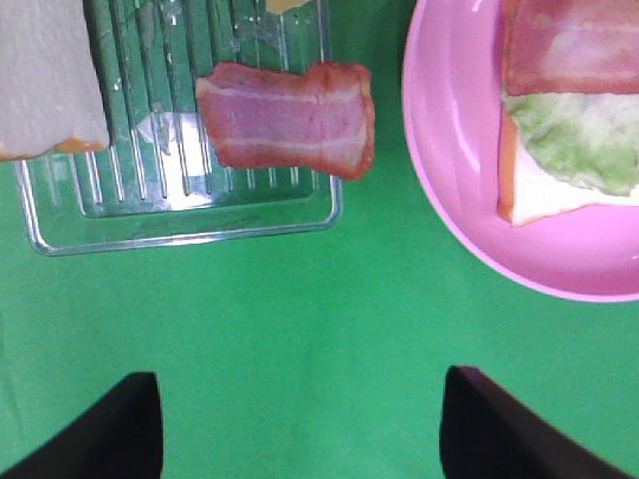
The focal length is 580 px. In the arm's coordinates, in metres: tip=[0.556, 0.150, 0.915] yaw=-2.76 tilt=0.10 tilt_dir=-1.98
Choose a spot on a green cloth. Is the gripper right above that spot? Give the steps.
Green cloth: pixel (299, 351)
Spot straight below the gripper: (268, 213)
Error right in the picture ≈ 0.018 m
Error up in the picture ≈ -0.076 m
Picture right, in the arm's axes = (cos(yaw), sin(yaw)) = (cos(-2.76), sin(-2.76)) = (-0.928, -0.372)
Picture up, in the arm's axes = (-sin(yaw), cos(yaw)) = (0.372, -0.928)
Move = error right × picture right + error up × picture up = 0.018 × (-0.928, -0.372) + (-0.076) × (0.372, -0.928) = (-0.045, 0.064) m
New position = tip + move = (0.556, 0.150) + (-0.045, 0.064) = (0.511, 0.214) m
Distance to move = √((-0.045)² + 0.064²) = 0.078 m
Lined up (within 0.02 m)? 0.078 ≥ 0.02, so no
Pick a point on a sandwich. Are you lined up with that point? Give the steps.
Sandwich: pixel (589, 65)
Spot straight below the gripper: (268, 213)
Error right in the picture ≈ 0.140 m
Error up in the picture ≈ 0.074 m
Picture right, in the arm's axes = (cos(yaw), sin(yaw)) = (cos(-2.76), sin(-2.76)) = (-0.928, -0.372)
Picture up, in the arm's axes = (-sin(yaw), cos(yaw)) = (0.372, -0.928)
Move = error right × picture right + error up × picture up = 0.140 × (-0.928, -0.372) + 0.074 × (0.372, -0.928) = (-0.102, -0.121) m
New position = tip + move = (0.556, 0.150) + (-0.102, -0.121) = (0.454, 0.029) m
Distance to move = √((-0.102)² + (-0.121)²) = 0.158 m
Lined up (within 0.02 m)? 0.158 ≥ 0.02, so no
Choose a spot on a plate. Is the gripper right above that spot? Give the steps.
Plate: pixel (598, 253)
Spot straight below the gripper: (268, 213)
Error right in the picture ≈ 0.169 m
Error up in the picture ≈ -0.016 m
Picture right, in the arm's axes = (cos(yaw), sin(yaw)) = (cos(-2.76), sin(-2.76)) = (-0.928, -0.372)
Picture up, in the arm's axes = (-sin(yaw), cos(yaw)) = (0.372, -0.928)
Move = error right × picture right + error up × picture up = 0.169 × (-0.928, -0.372) + (-0.016) × (0.372, -0.928) = (-0.163, -0.048) m
New position = tip + move = (0.556, 0.150) + (-0.163, -0.048) = (0.393, 0.102) m
Distance to move = √((-0.163)² + (-0.048)²) = 0.170 m
Lined up (within 0.02 m)? 0.170 ≥ 0.02, so no
